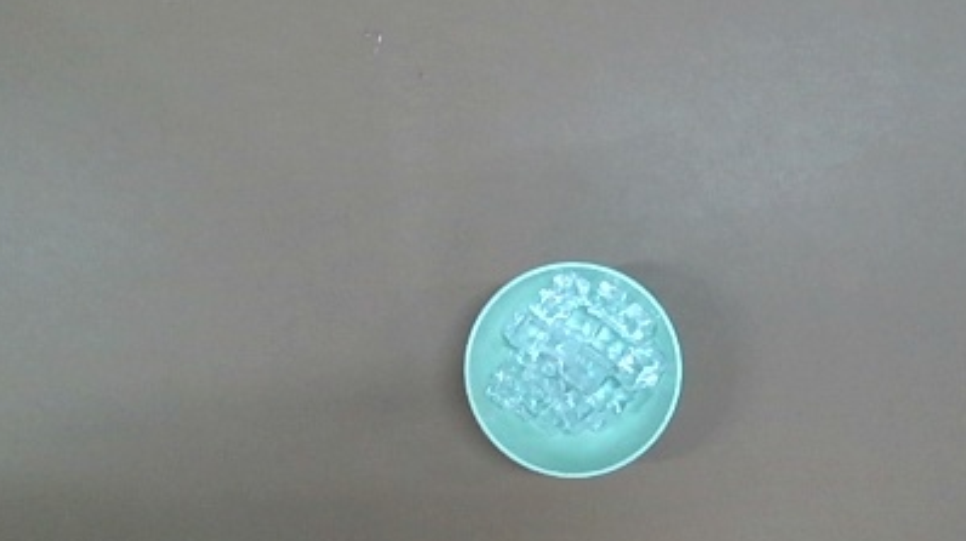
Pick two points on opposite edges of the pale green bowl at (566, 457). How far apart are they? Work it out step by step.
True span ≈ 13.5 cm
Edge pixels: (464, 369), (680, 369)
Apparent span = 680 − 464 = 216 px
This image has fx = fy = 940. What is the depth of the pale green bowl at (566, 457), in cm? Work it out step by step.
Depth = focal length × true span ÷ apparent span = 940 × 13.5 ÷ 216 = 58.8 cm
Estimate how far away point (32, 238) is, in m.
0.625
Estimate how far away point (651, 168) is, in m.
0.619
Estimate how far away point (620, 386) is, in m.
0.603
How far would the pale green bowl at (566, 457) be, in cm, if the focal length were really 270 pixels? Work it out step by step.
Depth = focal length × true span ÷ apparent span = 270 × 13.5 ÷ 216 = 16.9 cm
